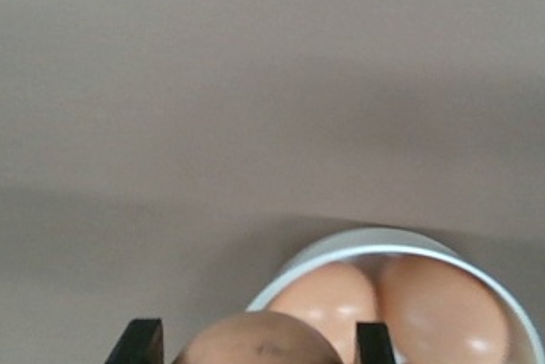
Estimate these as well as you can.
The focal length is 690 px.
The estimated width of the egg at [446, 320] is 2.0in.
